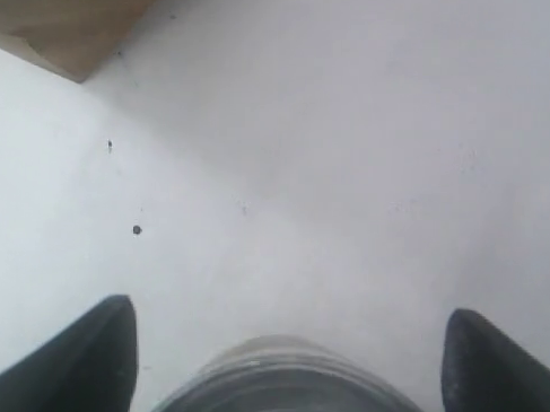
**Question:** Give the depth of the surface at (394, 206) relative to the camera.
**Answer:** 9.6 inches

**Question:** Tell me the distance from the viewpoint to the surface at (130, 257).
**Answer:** 10.3 inches

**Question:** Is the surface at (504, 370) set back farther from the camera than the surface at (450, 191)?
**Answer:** no

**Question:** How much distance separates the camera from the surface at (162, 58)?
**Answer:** 10.4 inches

